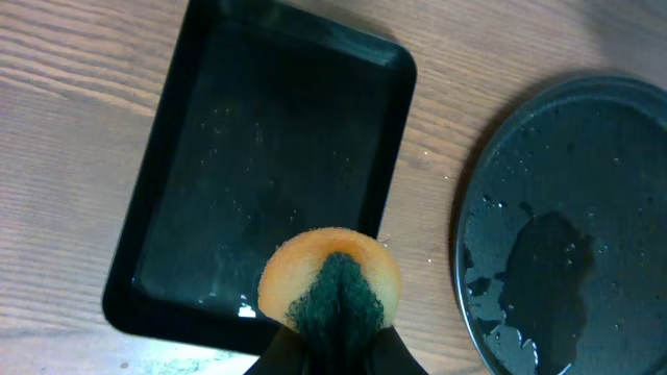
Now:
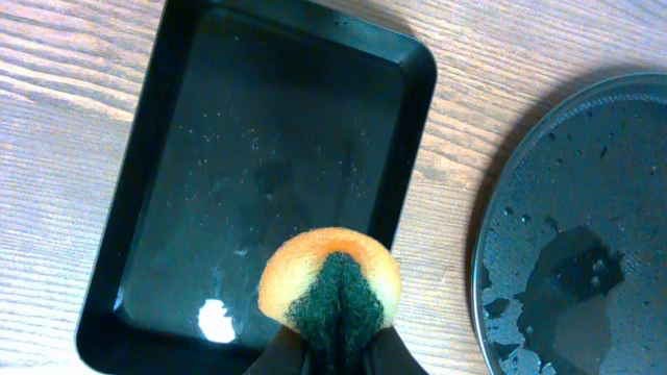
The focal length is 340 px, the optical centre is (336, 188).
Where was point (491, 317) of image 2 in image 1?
[474, 294]
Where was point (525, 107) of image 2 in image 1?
[498, 105]
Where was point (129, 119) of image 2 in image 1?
[150, 114]
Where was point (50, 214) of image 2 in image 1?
[78, 197]
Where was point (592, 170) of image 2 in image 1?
[561, 161]
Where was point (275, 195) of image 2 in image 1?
[277, 181]
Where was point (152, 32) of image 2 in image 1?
[172, 40]
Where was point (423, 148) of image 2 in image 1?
[408, 141]
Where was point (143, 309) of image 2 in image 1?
[159, 283]
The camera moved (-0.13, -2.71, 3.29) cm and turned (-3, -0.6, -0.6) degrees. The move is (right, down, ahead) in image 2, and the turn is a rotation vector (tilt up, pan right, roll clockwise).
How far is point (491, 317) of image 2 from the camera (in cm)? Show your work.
In image 1: (474, 294)
Lens distortion: small
Without the rotation = (474, 294) rotated by (3, 0.6, 0.6) degrees = (475, 277)
Shift in y = 277 - 317 = -40 px
Pixels from centre = 277 - 188 = 89 px
Depth = (focal length · move down - pixels from centre · move ahead) / shift = (340 · (-2.71) - 89 · 3.29) / (-40) = (-921.4 - 292.81) / (-40) = -1214.21 / (-40) = 30.4 cm
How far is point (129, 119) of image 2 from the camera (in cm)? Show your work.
In image 1: (150, 114)
Lens distortion: small
Without the rotation = (150, 114) rotated by (3, 0.6, 0.6) degrees = (153, 94)
Shift in y = 94 - 119 = -25 px
Pixels from centre = 94 - 188 = -94 px
Depth = (focal length · move down - pixels from centre · move ahead) / shift = (340 · (-2.71) - (-94) · 3.29) / (-25) = (-921.4 - (-309.26)) / (-25) = -612.14 / (-25) = 24.5 cm
